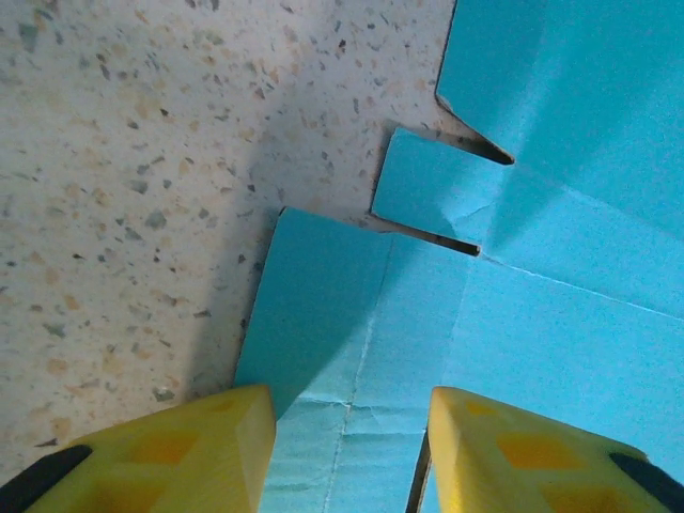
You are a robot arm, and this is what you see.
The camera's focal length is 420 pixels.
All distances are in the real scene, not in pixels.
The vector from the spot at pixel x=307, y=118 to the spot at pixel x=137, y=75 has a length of 0.036m.
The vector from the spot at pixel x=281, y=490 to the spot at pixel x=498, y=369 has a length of 0.070m.
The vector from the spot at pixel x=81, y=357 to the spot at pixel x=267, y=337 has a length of 0.035m.
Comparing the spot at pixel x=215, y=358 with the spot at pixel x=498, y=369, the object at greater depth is the spot at pixel x=498, y=369.
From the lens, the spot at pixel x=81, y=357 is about 0.076m away.
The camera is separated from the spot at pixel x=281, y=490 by 0.098m.
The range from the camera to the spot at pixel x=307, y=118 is 0.096m.
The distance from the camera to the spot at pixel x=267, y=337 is 0.092m.
